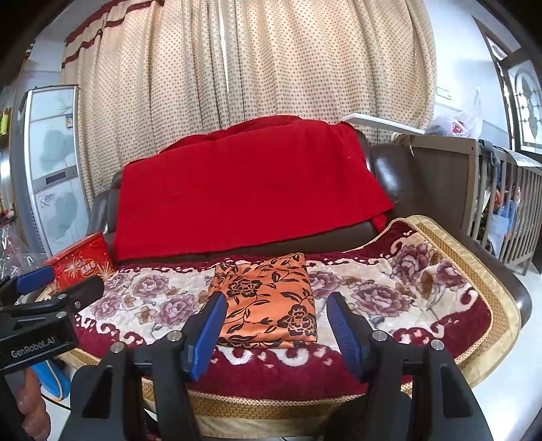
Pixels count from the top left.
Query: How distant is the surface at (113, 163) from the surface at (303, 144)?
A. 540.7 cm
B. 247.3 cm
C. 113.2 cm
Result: C. 113.2 cm
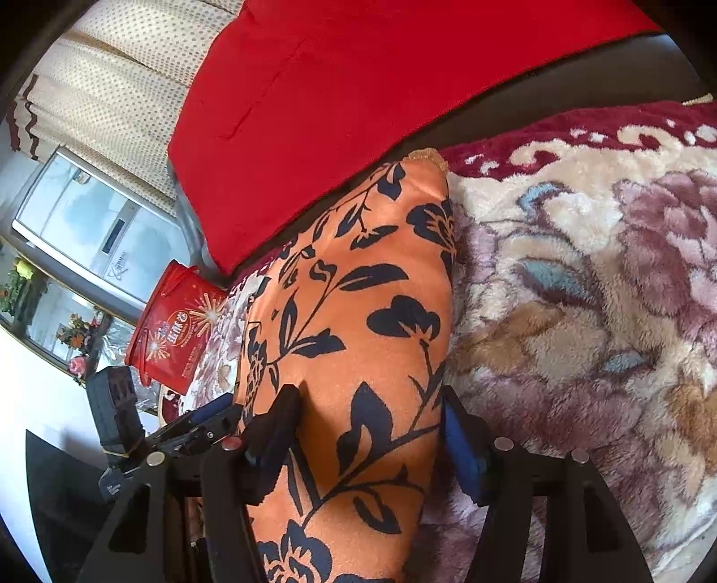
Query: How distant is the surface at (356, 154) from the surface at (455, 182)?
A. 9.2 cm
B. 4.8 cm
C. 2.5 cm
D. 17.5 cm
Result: D. 17.5 cm
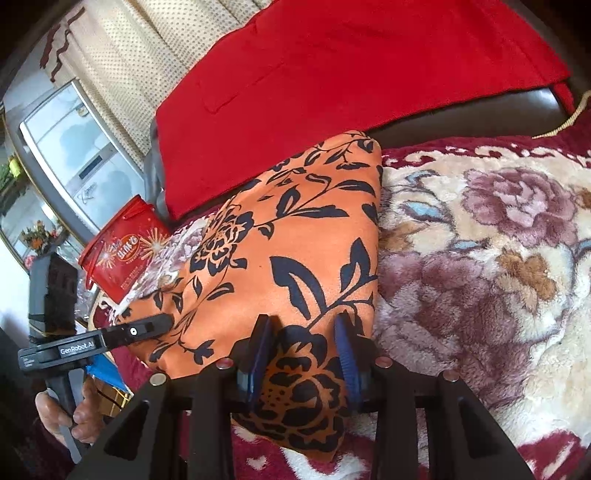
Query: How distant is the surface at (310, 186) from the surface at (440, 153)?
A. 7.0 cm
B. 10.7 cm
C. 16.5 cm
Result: C. 16.5 cm
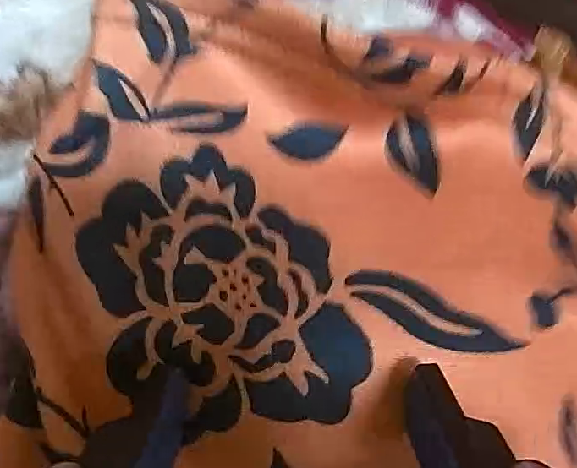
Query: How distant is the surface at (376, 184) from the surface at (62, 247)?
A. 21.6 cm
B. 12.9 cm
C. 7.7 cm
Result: C. 7.7 cm
